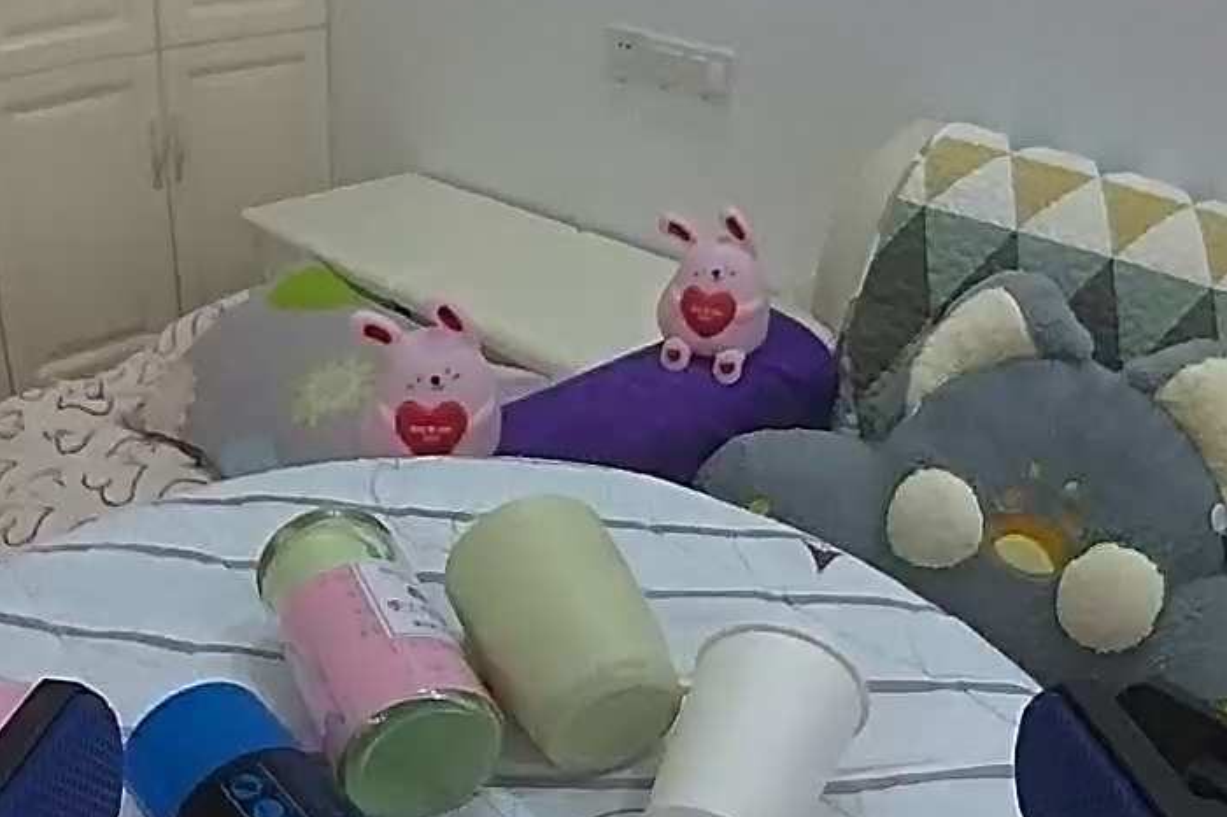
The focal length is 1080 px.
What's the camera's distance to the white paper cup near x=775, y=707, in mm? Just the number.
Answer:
374
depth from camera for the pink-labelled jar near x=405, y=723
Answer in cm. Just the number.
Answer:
37.1
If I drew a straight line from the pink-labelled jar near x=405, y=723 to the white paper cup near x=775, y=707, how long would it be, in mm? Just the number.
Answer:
133
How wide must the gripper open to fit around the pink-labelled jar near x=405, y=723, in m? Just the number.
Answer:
0.064
